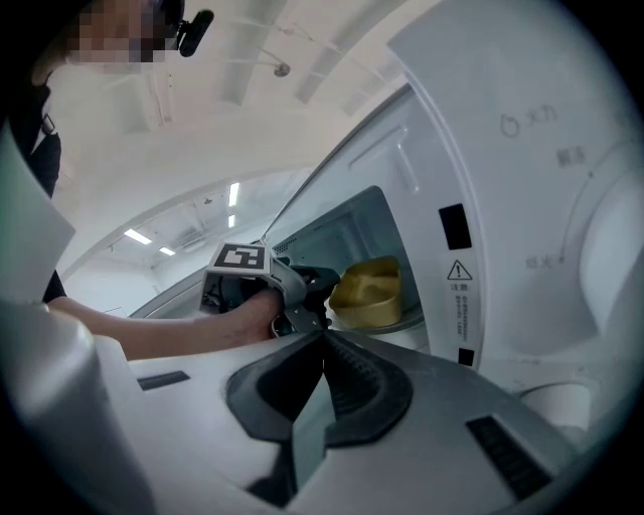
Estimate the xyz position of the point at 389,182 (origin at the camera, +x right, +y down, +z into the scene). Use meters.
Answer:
(0.036, -0.040, 0.074)

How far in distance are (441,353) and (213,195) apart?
14.573ft

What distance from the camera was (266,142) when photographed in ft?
6.651

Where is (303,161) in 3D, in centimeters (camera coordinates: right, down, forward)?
(-36.8, -167.1, 242.2)

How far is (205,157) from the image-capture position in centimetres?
153.0

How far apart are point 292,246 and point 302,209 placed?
0.195m

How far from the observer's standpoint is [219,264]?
0.135 m

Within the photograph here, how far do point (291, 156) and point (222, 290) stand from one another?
2779 millimetres

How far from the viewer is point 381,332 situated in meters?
0.190

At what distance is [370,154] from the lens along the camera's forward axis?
74 millimetres

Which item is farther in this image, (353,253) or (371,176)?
(353,253)

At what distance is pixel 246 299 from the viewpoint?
0.573 ft

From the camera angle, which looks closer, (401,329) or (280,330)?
(280,330)

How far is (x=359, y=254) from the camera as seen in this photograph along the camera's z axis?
45.7 cm

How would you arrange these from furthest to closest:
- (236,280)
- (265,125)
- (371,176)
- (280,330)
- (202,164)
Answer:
1. (265,125)
2. (202,164)
3. (236,280)
4. (280,330)
5. (371,176)

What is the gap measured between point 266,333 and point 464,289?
0.162 m

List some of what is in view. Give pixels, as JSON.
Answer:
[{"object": "yellow food container", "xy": [368, 293]}]

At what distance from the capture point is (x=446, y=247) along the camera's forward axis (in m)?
0.067
